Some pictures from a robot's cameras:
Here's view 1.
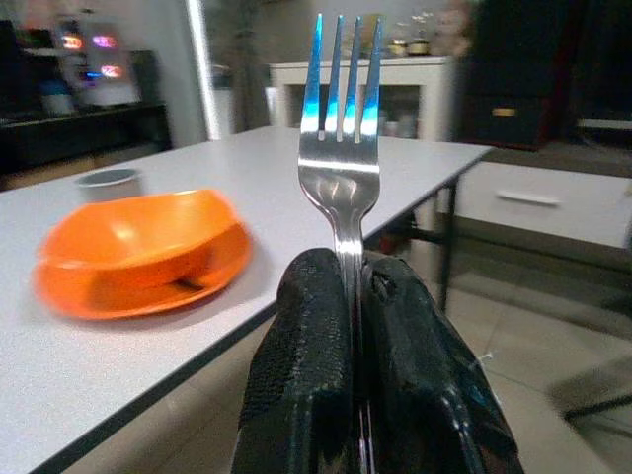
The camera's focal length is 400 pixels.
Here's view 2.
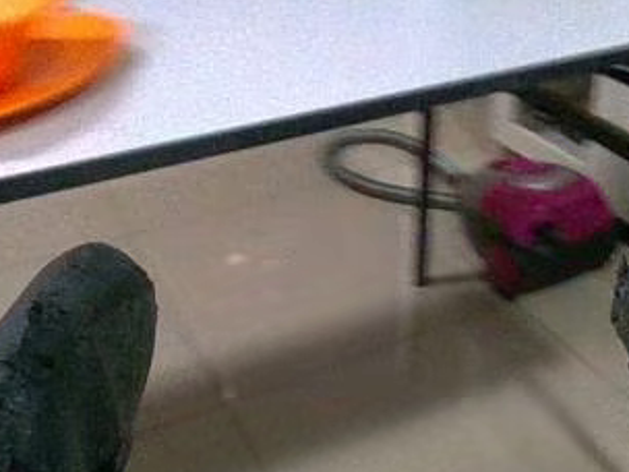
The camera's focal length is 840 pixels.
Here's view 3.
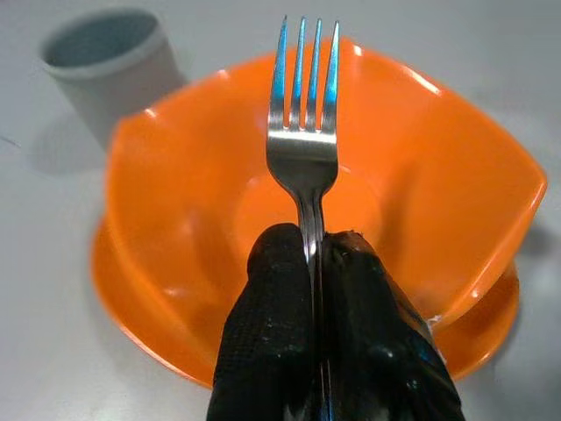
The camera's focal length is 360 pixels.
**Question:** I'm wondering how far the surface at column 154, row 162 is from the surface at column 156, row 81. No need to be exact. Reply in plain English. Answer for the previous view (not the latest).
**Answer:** approx 9 cm

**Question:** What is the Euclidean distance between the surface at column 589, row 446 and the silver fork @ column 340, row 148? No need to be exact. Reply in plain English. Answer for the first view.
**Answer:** They're about 114 cm apart.

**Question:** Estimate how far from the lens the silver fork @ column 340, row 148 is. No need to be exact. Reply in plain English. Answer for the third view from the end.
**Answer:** Close to 12 cm.

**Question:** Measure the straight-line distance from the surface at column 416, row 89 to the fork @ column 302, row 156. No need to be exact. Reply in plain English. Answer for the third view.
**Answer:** Approximately 12 cm.

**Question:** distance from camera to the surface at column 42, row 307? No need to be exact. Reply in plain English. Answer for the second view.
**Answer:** 8 cm from the camera.

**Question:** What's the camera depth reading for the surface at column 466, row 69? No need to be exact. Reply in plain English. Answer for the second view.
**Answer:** Somewhere near 53 cm.

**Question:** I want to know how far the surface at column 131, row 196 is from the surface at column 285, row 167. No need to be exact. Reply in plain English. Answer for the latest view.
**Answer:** I get 10 cm.

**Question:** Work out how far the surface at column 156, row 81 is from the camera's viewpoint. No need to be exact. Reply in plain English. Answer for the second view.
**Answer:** It's about 53 cm away.

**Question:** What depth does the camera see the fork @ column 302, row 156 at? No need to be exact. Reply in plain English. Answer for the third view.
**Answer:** 12 cm, roughly.

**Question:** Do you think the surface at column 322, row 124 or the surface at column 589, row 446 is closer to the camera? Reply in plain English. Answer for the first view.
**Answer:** Closer: the surface at column 322, row 124

